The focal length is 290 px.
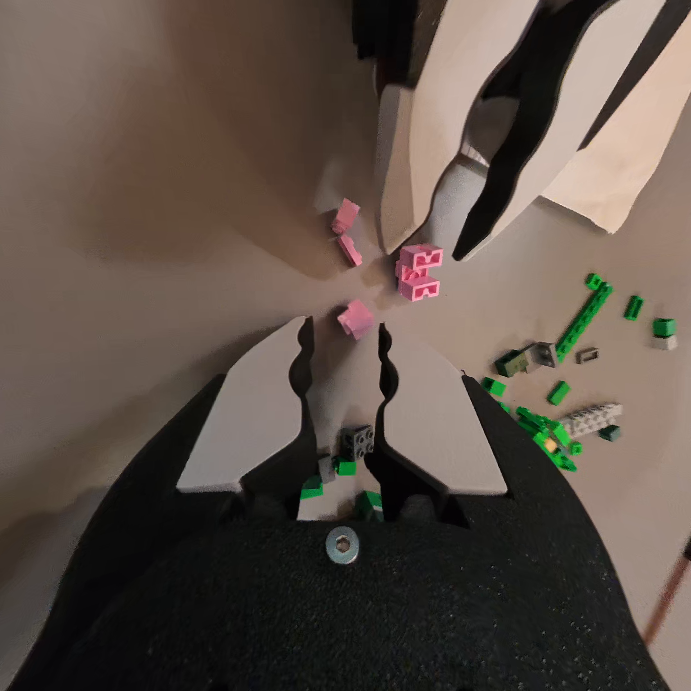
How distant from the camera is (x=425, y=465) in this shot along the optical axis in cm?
6.7

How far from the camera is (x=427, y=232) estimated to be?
157mm

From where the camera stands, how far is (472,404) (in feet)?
0.273

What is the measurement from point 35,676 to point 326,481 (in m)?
0.131

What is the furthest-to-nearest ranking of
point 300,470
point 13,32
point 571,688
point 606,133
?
point 606,133, point 13,32, point 300,470, point 571,688

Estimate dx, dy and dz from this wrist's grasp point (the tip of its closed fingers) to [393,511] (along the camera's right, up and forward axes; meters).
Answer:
(0.027, -0.104, 0.021)

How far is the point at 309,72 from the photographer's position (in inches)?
5.15

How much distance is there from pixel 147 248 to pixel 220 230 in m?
0.031

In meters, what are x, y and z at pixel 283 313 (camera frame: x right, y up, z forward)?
(-0.031, 0.016, 0.145)

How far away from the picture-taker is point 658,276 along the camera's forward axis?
0.204 m

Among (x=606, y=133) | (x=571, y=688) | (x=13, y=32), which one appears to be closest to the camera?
(x=571, y=688)

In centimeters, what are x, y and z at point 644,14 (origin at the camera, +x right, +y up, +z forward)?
(9.0, 9.9, 8.7)

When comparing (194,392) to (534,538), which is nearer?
(534,538)

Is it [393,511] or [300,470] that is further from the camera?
[393,511]

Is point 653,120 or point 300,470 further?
point 653,120

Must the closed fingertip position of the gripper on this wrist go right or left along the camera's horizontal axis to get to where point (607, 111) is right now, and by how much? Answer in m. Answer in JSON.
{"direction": "right", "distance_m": 0.094}

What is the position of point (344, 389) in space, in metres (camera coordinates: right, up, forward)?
(0.000, -0.024, 0.160)

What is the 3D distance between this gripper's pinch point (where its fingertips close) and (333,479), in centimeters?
8.8

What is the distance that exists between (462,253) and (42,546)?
23.9cm

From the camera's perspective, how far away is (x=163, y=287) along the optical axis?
5.13 inches

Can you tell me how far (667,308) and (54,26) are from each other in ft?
1.217

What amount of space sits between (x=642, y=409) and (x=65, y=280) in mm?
367

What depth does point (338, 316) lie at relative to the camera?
0.478 feet

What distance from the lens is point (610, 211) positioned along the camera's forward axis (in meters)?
0.178

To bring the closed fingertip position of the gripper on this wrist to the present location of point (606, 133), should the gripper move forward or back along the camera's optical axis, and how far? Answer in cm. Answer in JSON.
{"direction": "forward", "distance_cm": 2.3}

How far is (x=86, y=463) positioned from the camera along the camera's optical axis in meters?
0.134

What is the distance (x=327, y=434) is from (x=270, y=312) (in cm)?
7.3
